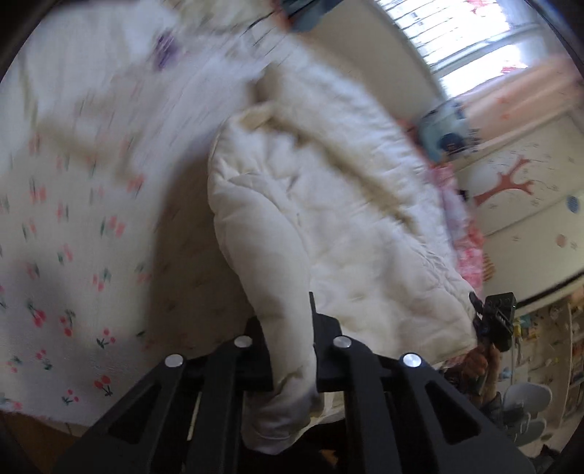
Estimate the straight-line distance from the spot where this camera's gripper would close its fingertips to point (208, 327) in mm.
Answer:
80

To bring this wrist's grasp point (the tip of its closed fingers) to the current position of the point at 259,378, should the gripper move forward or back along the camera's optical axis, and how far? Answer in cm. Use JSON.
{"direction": "back", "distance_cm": 5.9}

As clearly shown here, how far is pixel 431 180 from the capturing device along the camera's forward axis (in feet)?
3.457

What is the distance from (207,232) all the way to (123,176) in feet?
0.308

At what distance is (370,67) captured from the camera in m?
0.877

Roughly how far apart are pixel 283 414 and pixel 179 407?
4.0 centimetres

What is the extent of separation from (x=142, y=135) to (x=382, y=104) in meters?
1.380

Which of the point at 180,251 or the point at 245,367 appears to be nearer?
the point at 245,367

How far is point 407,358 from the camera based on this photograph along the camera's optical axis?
71 mm

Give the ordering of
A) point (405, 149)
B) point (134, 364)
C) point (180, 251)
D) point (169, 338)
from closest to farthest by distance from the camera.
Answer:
point (134, 364)
point (169, 338)
point (180, 251)
point (405, 149)

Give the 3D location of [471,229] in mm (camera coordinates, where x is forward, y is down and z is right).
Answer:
(1050, -91, 1084)

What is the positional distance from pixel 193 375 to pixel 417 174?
3.881 feet

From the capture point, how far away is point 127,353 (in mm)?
107

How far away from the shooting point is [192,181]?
203 mm

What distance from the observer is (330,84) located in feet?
2.110

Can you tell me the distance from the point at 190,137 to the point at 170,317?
0.201 m

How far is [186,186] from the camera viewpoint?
7.66 inches

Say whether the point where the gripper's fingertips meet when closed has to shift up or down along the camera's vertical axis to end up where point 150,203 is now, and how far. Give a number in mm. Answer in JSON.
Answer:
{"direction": "up", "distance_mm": 68}

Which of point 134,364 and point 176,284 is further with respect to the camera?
point 176,284

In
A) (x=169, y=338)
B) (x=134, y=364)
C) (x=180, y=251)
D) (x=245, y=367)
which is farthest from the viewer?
(x=180, y=251)

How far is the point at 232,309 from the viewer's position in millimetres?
181

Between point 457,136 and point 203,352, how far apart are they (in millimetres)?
1712

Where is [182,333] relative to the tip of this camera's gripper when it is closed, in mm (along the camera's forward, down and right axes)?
(13, 32, -82)

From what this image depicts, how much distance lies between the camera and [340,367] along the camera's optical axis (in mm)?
75

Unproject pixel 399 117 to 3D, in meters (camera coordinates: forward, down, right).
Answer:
(1.174, -0.823, 0.695)

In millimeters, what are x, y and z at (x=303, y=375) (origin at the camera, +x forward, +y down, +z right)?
(74, 49, 4)

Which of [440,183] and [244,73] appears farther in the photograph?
[440,183]
